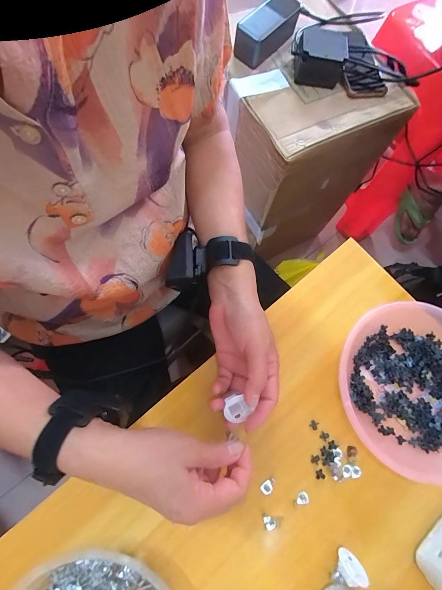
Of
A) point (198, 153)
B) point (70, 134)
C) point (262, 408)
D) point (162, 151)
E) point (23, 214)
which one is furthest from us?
point (198, 153)

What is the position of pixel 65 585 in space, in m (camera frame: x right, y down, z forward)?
(-0.146, 0.272, 0.278)

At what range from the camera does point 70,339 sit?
1.326 ft

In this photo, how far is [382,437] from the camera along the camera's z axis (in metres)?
0.339

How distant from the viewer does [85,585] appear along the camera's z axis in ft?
0.920

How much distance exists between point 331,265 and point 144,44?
0.317 metres

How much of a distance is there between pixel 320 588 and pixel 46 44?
0.495 m

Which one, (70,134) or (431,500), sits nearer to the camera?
(70,134)

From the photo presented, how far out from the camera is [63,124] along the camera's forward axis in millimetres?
195

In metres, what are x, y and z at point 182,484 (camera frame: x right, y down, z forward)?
(-0.030, 0.150, 0.234)

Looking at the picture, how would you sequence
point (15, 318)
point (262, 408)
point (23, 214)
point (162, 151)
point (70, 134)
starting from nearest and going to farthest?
point (70, 134), point (23, 214), point (162, 151), point (262, 408), point (15, 318)

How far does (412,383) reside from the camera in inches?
14.23

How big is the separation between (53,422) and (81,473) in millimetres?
45

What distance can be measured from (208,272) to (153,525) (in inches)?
10.72

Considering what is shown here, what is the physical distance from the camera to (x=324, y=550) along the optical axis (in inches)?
12.20

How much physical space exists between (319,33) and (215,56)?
33.8 cm

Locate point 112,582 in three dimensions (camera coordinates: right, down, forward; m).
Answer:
(-0.104, 0.275, 0.283)

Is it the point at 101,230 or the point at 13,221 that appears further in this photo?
the point at 101,230

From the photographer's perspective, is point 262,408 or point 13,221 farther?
point 262,408

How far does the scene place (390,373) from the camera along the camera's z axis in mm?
363

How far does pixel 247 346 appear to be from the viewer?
29.9 centimetres

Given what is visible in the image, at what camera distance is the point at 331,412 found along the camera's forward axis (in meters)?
0.349

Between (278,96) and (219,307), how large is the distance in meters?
0.424
